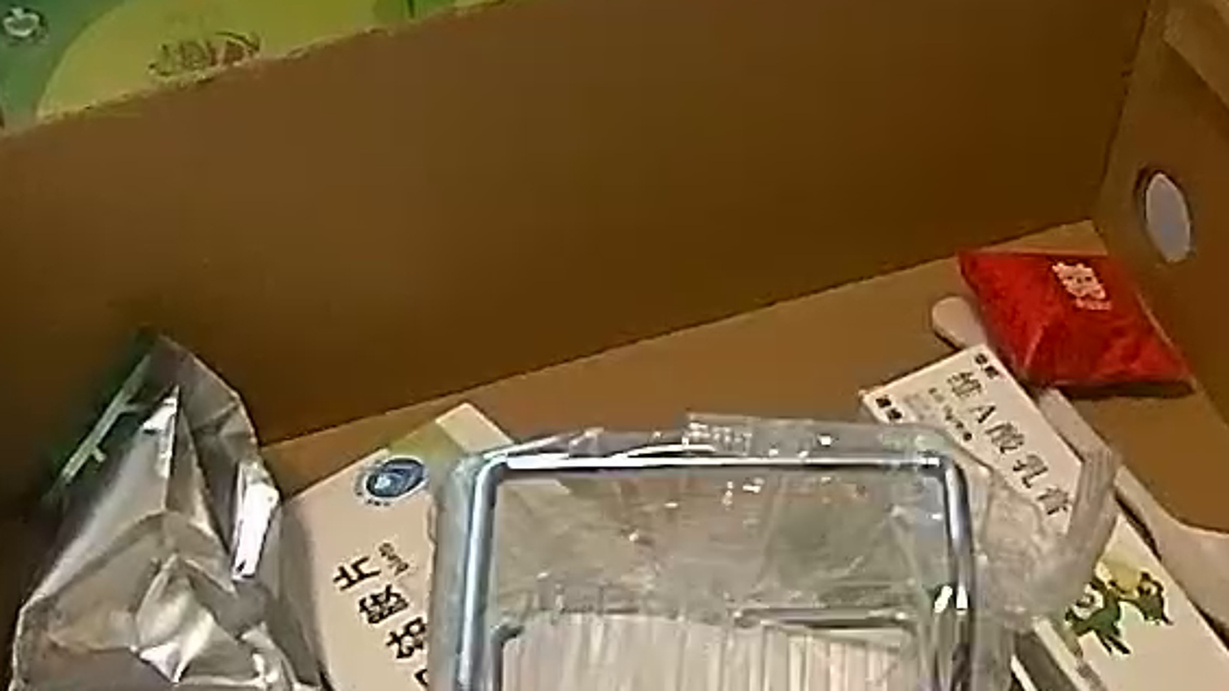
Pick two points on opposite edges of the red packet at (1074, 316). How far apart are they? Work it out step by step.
Real size ≈ 3.5 cm
Edge pixels: (1074, 253), (1074, 391)
Apparent size = 391 - 253 = 138 px
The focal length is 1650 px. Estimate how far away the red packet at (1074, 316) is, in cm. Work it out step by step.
Depth = focal length × real size / apparent size = 1650 × 3.5 / 138 = 41.8 cm
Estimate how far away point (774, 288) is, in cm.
41.6
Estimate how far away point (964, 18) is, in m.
0.361
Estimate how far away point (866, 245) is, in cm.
41.4
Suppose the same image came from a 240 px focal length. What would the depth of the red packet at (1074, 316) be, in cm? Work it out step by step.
Depth = focal length × real size / apparent size = 240 × 3.5 / 138 = 6.1 cm
